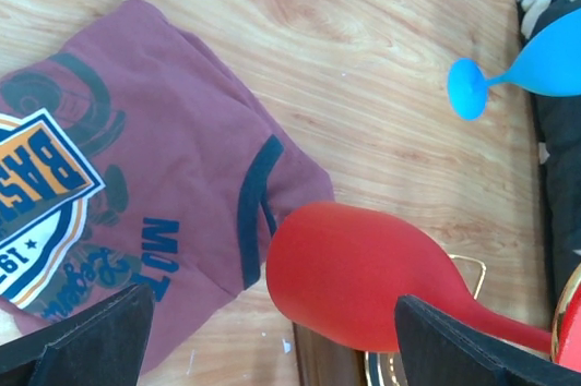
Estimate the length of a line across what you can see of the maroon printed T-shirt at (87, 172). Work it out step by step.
True size: about 21.0 cm
Edge pixels: (1, 80), (216, 310)
Size in pixels = sqrt((216 - 1)^2 + (310 - 80)^2) = 315 px
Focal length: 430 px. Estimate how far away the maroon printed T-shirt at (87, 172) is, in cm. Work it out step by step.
Depth = focal length * true size / size in pixels = 430 * 21.0 / 315 = 28.7 cm
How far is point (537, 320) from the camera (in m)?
0.623
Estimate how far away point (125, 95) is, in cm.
29.2
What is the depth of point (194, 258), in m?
0.324
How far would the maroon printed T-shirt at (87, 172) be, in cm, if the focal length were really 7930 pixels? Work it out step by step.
Depth = focal length * true size / size in pixels = 7930 * 21.0 / 315 = 528.7 cm
